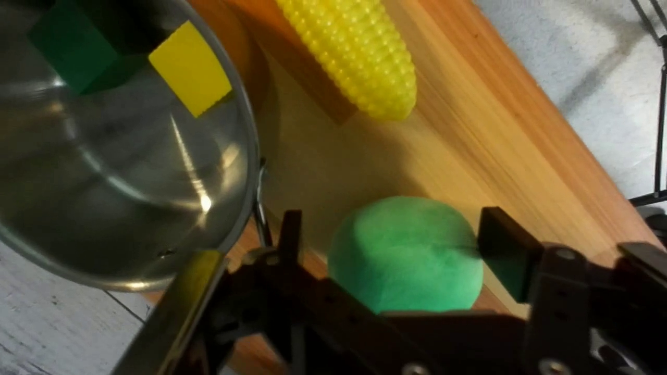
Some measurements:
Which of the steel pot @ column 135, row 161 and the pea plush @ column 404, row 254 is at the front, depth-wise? The pea plush.
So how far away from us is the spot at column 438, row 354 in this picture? Around 8.2 cm.
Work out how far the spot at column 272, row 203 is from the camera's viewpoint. Around 20.5 cm.
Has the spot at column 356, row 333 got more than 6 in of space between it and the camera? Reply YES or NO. NO.
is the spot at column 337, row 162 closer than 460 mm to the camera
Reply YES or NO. YES.
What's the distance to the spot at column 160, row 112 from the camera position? Around 19.3 cm.
